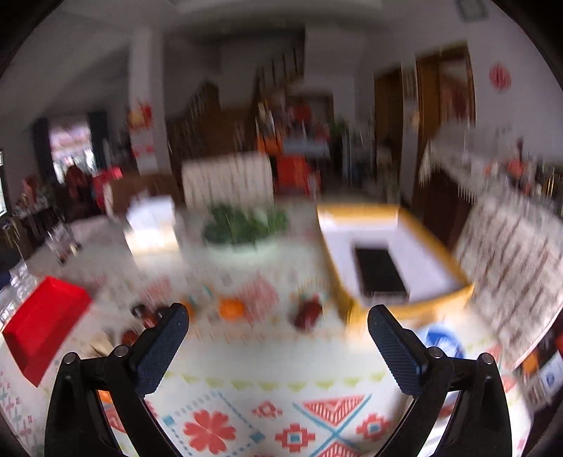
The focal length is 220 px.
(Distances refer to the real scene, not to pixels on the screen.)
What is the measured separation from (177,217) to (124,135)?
22.714 feet

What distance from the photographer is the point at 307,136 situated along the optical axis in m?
2.623

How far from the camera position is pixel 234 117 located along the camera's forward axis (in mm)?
3508

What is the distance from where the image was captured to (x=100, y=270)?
0.392 meters

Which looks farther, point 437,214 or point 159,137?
point 159,137

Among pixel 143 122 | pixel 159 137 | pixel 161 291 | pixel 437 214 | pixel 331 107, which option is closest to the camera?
pixel 161 291

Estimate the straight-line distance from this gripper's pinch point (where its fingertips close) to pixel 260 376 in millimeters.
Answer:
142

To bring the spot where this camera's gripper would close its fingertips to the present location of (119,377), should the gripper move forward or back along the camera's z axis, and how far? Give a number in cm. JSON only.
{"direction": "back", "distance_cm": 8.3}

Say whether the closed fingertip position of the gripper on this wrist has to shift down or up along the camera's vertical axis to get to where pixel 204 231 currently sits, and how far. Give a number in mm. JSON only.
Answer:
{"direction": "up", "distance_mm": 64}

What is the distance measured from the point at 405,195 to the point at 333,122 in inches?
101.08

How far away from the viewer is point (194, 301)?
32.0 centimetres

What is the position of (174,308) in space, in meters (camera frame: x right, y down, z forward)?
(-0.052, 0.033, 0.095)

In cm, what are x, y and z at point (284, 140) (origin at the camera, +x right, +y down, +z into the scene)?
(9.0, -136.3, 263.7)

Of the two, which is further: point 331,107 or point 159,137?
point 331,107

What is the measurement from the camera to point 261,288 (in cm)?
34.4

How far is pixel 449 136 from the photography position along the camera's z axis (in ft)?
3.378

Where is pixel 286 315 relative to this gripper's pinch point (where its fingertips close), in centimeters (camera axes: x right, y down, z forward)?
(1.1, 6.5, 16.2)

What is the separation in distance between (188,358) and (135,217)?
38.0 centimetres

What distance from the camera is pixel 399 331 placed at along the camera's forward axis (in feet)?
0.250

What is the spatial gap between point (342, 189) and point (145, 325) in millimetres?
3358

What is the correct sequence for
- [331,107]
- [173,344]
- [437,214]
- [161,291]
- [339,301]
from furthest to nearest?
1. [331,107]
2. [437,214]
3. [161,291]
4. [339,301]
5. [173,344]

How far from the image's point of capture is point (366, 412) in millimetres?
157

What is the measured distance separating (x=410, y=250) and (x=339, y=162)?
379.6 centimetres

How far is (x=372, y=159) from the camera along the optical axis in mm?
3407

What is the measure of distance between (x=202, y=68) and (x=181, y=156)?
2.488 metres

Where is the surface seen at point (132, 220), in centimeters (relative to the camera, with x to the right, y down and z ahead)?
(-35.9, -5.4, 44.3)

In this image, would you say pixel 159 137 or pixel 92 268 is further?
pixel 159 137
